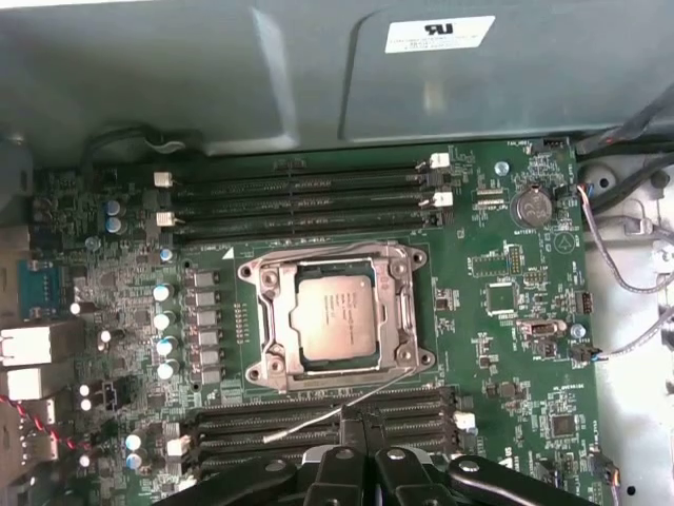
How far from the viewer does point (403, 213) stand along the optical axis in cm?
22.9

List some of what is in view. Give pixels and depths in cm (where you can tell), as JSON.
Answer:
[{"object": "cpu cover", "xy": [335, 267], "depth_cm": 22.7}, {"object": "white label", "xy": [441, 32], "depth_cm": 12.3}, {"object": "thin locking lever", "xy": [337, 412]}]

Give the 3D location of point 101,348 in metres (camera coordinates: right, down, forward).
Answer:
(-0.125, 0.048, 0.220)

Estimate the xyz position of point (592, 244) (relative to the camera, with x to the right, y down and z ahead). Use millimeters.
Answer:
(155, -9, 250)

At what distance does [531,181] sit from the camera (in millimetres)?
235

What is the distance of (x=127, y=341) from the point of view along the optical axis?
0.224 meters

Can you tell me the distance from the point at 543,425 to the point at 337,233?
15.8 centimetres

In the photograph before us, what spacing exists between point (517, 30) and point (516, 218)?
0.125 meters

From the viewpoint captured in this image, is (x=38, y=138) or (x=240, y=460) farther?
(x=240, y=460)

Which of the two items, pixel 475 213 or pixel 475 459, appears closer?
pixel 475 459

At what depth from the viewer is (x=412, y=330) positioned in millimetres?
224

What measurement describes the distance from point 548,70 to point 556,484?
20.4 cm

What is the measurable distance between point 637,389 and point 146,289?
0.292 m

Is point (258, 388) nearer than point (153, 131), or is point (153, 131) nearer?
point (153, 131)

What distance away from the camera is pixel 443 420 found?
22.3cm

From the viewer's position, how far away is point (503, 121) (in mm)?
213

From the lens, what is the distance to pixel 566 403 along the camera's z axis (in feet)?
0.763

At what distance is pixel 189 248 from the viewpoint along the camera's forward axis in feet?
0.742
